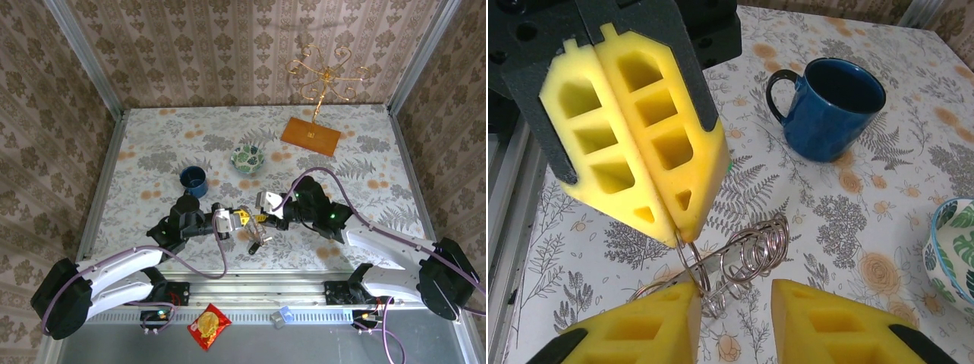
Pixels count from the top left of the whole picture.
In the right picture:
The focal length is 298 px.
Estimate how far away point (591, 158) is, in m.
0.085
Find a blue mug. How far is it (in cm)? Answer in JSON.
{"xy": [830, 105], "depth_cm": 28.0}
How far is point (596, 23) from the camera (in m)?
0.081
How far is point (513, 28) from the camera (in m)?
0.085
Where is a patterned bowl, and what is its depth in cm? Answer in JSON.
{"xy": [953, 250], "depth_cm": 30.3}
